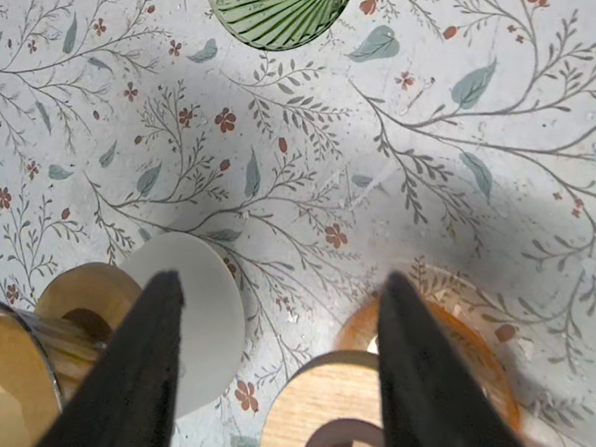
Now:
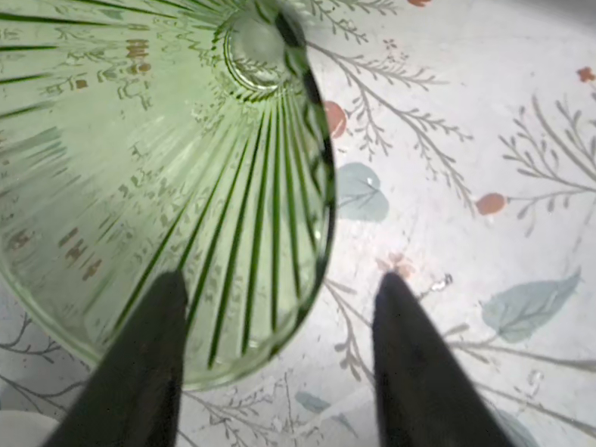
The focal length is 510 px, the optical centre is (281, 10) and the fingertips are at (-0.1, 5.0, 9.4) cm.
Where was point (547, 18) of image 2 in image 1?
out of view
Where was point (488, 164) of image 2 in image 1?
[447, 11]
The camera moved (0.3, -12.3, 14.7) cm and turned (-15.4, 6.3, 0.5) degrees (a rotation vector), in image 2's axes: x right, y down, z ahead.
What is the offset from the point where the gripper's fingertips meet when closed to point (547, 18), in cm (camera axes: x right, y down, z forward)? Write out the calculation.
Same point in image 1: out of view, so can't triangulate
Depth ~ 13.9 cm
Right of the camera = (x - centre x) * depth / focal length = (547 - 281) * 13.9 / 510 = 7.2 cm
Down from the camera = (y - centre y) * depth / focal length = (18 - 10) * 13.9 / 510 = 0.2 cm
Offset = (right, down, depth) - fingertips = (7.2, 0.2, 13.9) - (-0.1, 5.0, 9.4) = (7.3, -4.8, 4.5) cm
Would the fingertips close on that exact spot? no
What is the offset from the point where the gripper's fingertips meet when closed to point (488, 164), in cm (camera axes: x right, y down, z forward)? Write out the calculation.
Same point in image 1: (447, 11)
Lens distortion: small
With the camera's turn undone = (447, 11) rotated by (15.4, -6.3, -0.5) degrees = (391, -129)
Parallax in y = -129 - 164 = -293 px
Pixels from centre = -129 - 10 = -139 px
Depth = (focal length * move down - pixels from centre * move ahead) / parallax = (510 * (-12.3) - (-139) * 14.7) / (-293) = (-6273 - (-2043.3)) / (-293) = -4229.7 / (-293) = 14.4 cm
Right of the camera ~ 5.9 cm
Down from the camera ~ 4.1 cm
Offset = (right, down, depth) - fingertips = (5.9, 4.1, 14.4) - (-0.1, 5.0, 9.4) = (6.0, -0.9, 5.0) cm
Would the fingertips close on that exact spot? no
